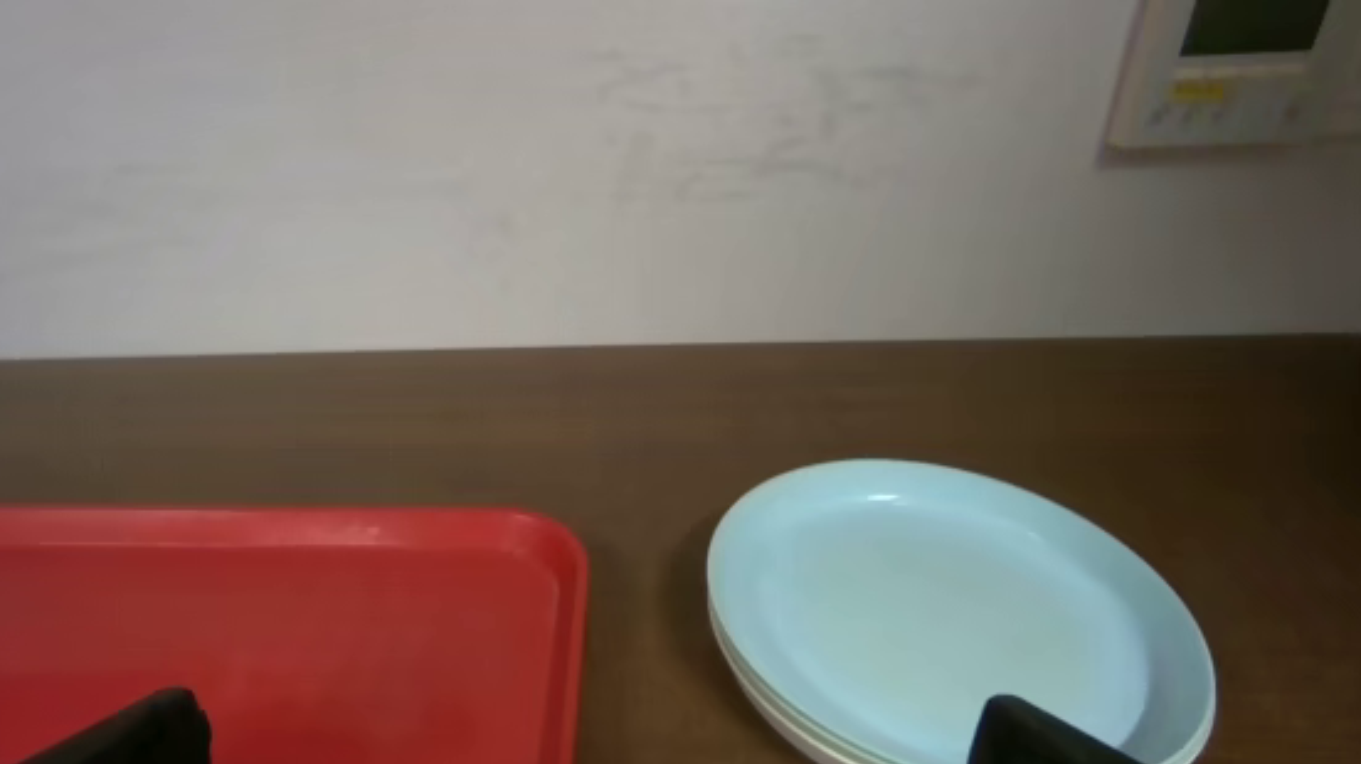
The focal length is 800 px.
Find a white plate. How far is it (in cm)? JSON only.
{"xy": [923, 592], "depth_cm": 35.3}
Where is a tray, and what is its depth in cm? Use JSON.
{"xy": [363, 629], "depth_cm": 35.6}
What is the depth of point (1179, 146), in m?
0.553
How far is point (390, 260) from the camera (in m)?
0.602
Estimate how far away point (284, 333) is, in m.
0.633
